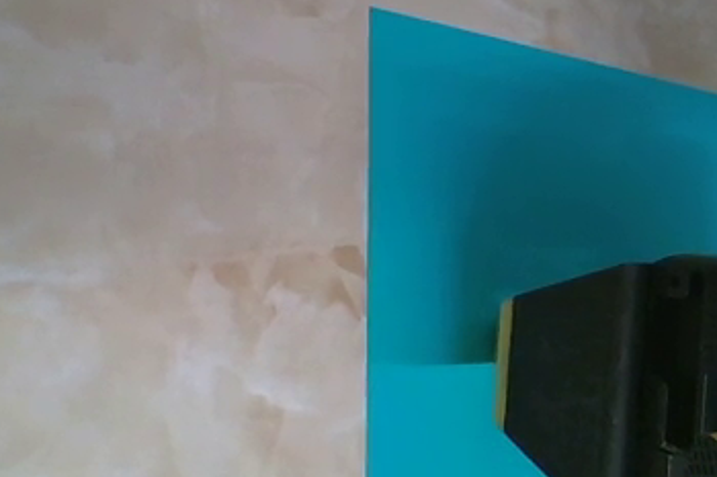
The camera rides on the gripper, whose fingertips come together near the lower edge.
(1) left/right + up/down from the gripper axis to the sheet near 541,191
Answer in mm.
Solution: Right: 84 mm, down: 49 mm.
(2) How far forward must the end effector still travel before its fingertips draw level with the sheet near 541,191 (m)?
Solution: 0.168 m.
